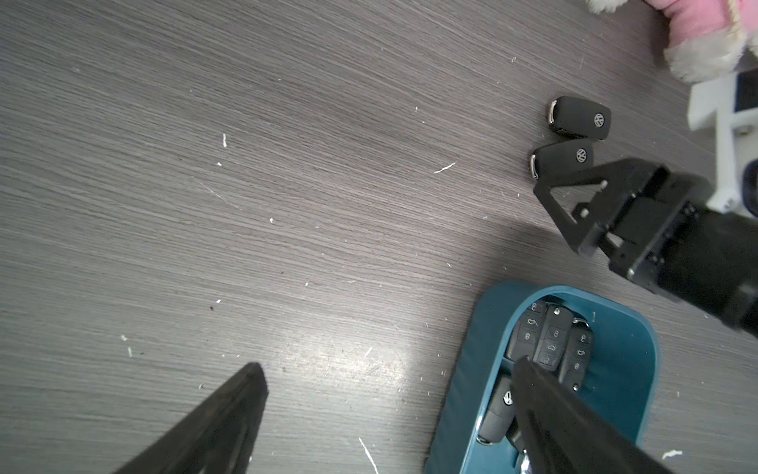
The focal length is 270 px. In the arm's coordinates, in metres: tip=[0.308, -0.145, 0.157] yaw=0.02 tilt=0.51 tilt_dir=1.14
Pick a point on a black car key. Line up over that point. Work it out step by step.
Black car key: pixel (577, 117)
Spot straight below the gripper: (345, 288)
Offset right in the image ≈ 0.224 m
Offset up in the image ≈ 0.151 m
Image right, in the arm's axes = (cos(yaw), sin(yaw)) = (cos(0.02), sin(0.02)) = (1.000, 0.020)
Image up, in the arm's axes = (-sin(yaw), cos(yaw)) = (-0.020, 1.000)
Move = offset right × image right + offset up × image up = 0.224 × (1.000, 0.020) + 0.151 × (-0.020, 1.000) = (0.221, 0.155) m
Goal = tip + move = (0.308, -0.145) + (0.221, 0.155) = (0.529, 0.010) m
Distance to move = √(0.221² + 0.155²) = 0.270 m
Already lined up (within 0.02 m)? 0.270 ≥ 0.02, so no
